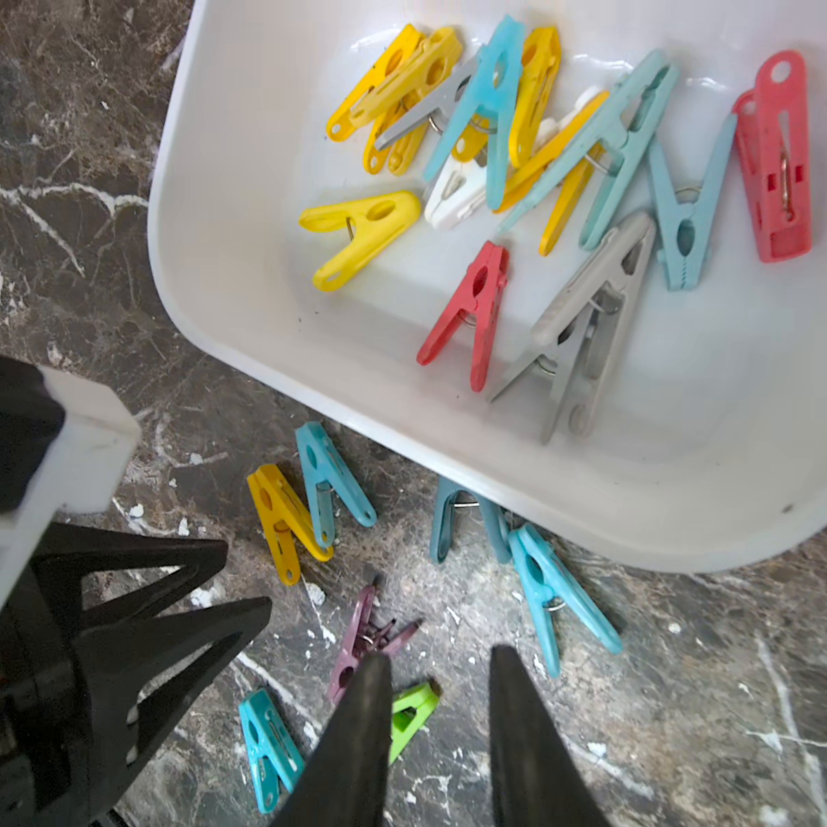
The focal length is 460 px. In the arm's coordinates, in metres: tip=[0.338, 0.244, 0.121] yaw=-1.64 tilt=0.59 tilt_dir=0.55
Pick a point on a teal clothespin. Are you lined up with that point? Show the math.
Teal clothespin: pixel (547, 581)
Spot straight below the gripper: (527, 547)
Gap right in the image ≈ 0.008 m
Gap up in the image ≈ -0.011 m
Image right, in the arm's axes = (cos(yaw), sin(yaw)) = (cos(-1.64), sin(-1.64)) = (-0.069, -0.998)
Image up, in the arm's axes = (-sin(yaw), cos(yaw)) = (0.998, -0.069)
Move = gap right × image right + gap up × image up = 0.008 × (-0.069, -0.998) + (-0.011) × (0.998, -0.069) = (-0.012, -0.007) m
New position = tip + move = (0.338, 0.244) + (-0.012, -0.007) = (0.326, 0.237) m
Distance to move = √((-0.012)² + (-0.007)²) = 0.014 m
Lined up (within 0.02 m)? 0.014 < 0.02, so yes
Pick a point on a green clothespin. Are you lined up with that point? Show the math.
Green clothespin: pixel (414, 704)
Spot straight below the gripper: (527, 547)
Gap right in the image ≈ -0.051 m
Gap up in the image ≈ -0.073 m
Image right, in the arm's axes = (cos(yaw), sin(yaw)) = (cos(-1.64), sin(-1.64)) = (-0.069, -0.998)
Image up, in the arm's axes = (-sin(yaw), cos(yaw)) = (0.998, -0.069)
Move = gap right × image right + gap up × image up = -0.051 × (-0.069, -0.998) + (-0.073) × (0.998, -0.069) = (-0.069, 0.056) m
New position = tip + move = (0.338, 0.244) + (-0.069, 0.056) = (0.269, 0.300) m
Distance to move = √((-0.069)² + 0.056²) = 0.089 m
Lined up (within 0.02 m)? 0.089 ≥ 0.02, so no
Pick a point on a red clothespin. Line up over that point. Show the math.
Red clothespin: pixel (772, 142)
Spot straight below the gripper: (527, 547)
Gap right in the image ≈ 0.078 m
Gap up in the image ≈ 0.129 m
Image right, in the arm's axes = (cos(yaw), sin(yaw)) = (cos(-1.64), sin(-1.64)) = (-0.069, -0.998)
Image up, in the arm's axes = (-sin(yaw), cos(yaw)) = (0.998, -0.069)
Move = gap right × image right + gap up × image up = 0.078 × (-0.069, -0.998) + 0.129 × (0.998, -0.069) = (0.123, -0.087) m
New position = tip + move = (0.338, 0.244) + (0.123, -0.087) = (0.461, 0.157) m
Distance to move = √(0.123² + (-0.087)²) = 0.151 m
Lined up before moving (within 0.02 m)? 0.151 ≥ 0.02, so no
